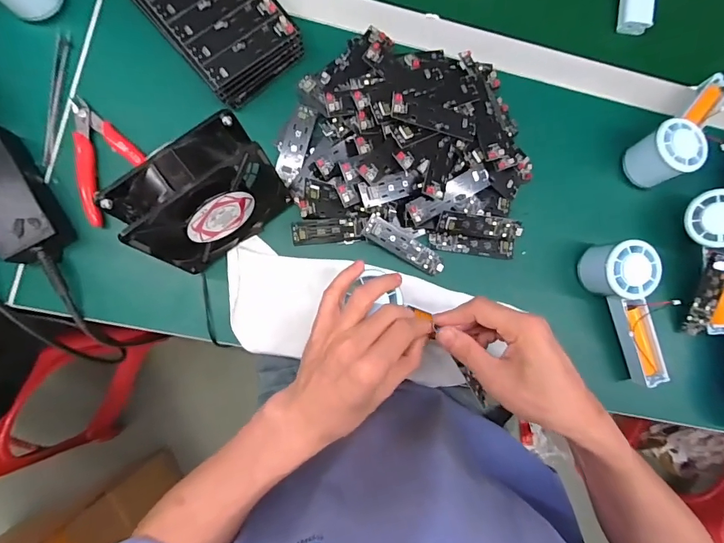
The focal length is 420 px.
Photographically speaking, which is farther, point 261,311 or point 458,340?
point 261,311

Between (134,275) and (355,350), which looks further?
(134,275)

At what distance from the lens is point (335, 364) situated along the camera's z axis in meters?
0.32

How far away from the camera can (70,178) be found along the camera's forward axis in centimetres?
42.9

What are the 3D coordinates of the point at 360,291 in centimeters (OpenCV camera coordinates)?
(0.0, 1.6, 32.9)

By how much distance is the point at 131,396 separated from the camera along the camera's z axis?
1.10m

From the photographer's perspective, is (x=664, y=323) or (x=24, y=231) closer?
(x=24, y=231)

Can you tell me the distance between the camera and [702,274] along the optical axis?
16.05 inches

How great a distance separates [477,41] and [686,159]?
0.850ft

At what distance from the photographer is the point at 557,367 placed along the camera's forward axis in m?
0.30

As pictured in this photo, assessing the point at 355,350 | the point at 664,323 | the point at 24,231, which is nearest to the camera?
the point at 355,350

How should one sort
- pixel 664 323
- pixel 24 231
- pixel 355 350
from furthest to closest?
pixel 664 323
pixel 24 231
pixel 355 350

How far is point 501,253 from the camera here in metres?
0.43

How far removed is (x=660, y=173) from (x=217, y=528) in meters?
0.53

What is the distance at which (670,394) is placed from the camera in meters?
0.45

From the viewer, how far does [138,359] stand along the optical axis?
1082 mm

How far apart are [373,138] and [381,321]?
0.18 meters

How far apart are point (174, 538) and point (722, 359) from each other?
546mm

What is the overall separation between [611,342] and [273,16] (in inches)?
18.86

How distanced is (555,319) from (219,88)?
1.398 ft

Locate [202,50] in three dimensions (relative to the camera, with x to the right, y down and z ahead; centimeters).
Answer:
(-14.4, -20.3, 40.2)

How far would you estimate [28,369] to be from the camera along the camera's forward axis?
26.93 inches

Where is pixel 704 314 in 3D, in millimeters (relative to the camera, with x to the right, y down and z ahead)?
(366, 46, 410)
